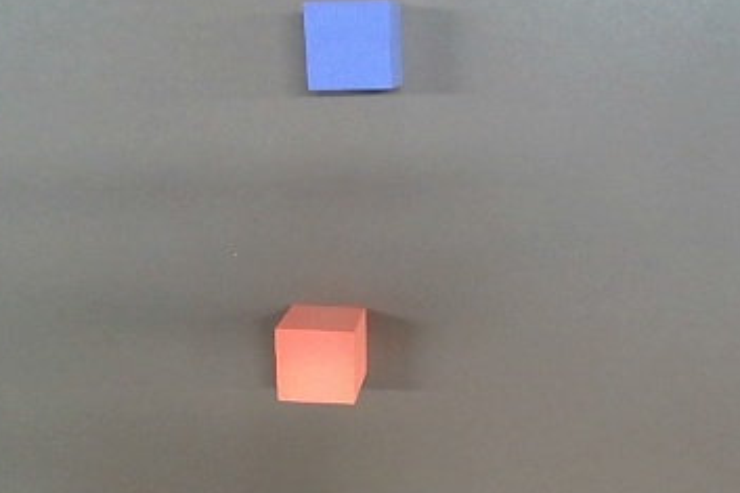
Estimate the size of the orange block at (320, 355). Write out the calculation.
Actual size ≈ 7.5 cm
Opposite edges: (320, 307), (320, 401)
Size in the image = 401 - 307 = 94 px
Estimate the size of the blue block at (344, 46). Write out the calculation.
Actual size ≈ 6.5 cm
Opposite edges: (307, 46), (401, 46)
Size in the image = 401 - 307 = 94 px
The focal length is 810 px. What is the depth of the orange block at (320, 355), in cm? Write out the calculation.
Depth = focal length * actual size / size in the image = 810 * 7.5 / 94 = 64.6 cm
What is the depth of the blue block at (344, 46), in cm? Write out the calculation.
Depth = focal length * actual size / size in the image = 810 * 6.5 / 94 = 56.0 cm
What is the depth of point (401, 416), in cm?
69.7
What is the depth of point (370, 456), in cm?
71.0
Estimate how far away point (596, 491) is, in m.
0.701
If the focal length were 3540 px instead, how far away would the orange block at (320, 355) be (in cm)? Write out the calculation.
Depth = focal length * actual size / size in the image = 3540 * 7.5 / 94 = 282.4 cm
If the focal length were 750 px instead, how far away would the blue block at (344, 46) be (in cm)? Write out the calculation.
Depth = focal length * actual size / size in the image = 750 * 6.5 / 94 = 51.9 cm
